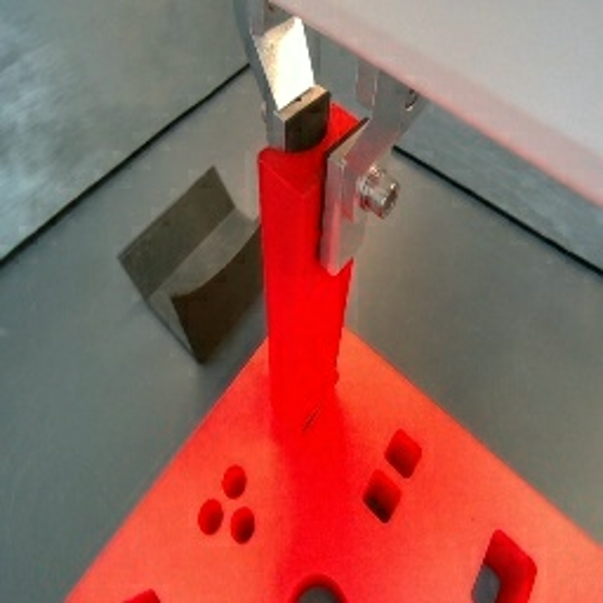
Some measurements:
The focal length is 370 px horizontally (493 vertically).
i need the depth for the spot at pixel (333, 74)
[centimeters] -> 47.0 cm
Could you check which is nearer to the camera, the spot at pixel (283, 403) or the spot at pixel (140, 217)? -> the spot at pixel (283, 403)
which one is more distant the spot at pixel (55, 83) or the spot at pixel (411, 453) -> the spot at pixel (55, 83)
